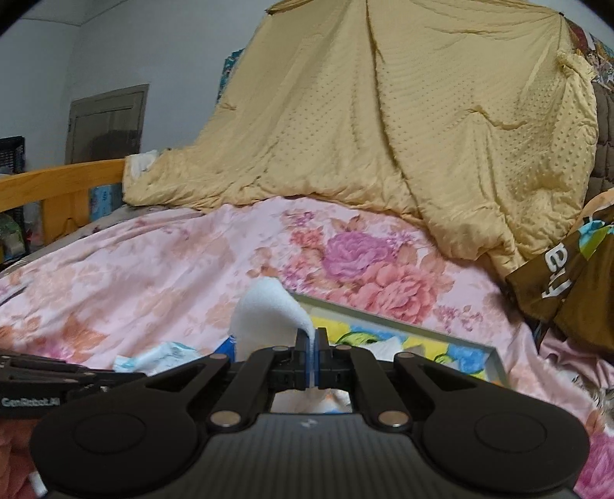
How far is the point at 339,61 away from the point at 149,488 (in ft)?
3.12

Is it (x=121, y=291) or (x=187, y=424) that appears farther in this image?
(x=121, y=291)

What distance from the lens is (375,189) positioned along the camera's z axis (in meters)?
0.60

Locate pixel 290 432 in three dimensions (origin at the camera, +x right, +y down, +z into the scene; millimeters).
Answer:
(-4, 37, 50)

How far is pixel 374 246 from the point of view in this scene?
54.4 cm

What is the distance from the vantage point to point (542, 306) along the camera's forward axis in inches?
15.08

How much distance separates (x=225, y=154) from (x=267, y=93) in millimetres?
286

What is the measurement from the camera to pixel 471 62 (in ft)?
2.27

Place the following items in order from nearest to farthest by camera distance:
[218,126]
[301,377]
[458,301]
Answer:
[301,377] < [458,301] < [218,126]

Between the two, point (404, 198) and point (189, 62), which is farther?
point (189, 62)

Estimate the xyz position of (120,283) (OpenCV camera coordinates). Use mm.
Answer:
(-230, 39, 298)

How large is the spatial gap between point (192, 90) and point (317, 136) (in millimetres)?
834

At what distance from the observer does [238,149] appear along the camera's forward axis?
801mm

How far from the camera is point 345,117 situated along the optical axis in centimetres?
72.8

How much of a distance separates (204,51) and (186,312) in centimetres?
126.8

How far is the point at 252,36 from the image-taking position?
2.986 ft

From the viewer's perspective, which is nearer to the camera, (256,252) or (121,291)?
(121,291)

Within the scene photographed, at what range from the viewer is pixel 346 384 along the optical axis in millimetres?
90

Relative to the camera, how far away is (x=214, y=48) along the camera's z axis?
3.383 ft

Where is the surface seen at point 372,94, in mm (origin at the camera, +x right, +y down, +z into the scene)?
(190, -463, 747)

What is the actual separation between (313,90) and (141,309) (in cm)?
69.8

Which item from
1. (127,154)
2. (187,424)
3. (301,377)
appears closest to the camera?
(187,424)

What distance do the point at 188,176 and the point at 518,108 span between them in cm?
96.9
